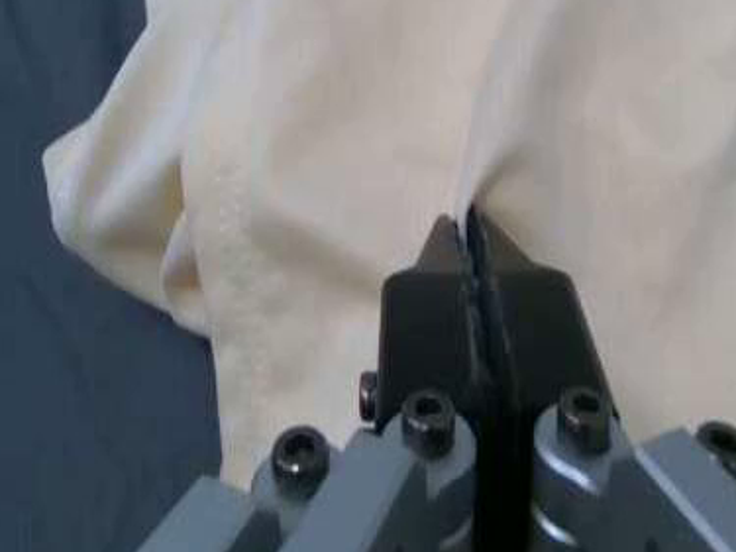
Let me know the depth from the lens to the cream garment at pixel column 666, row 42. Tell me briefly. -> It's about 6.1 in away.
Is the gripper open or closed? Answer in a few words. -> It is closed.
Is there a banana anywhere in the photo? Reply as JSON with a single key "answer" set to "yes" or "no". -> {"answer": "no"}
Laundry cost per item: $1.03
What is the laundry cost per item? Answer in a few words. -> $1.03 per item
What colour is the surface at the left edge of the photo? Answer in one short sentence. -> The surface at the left edge is dark blue.
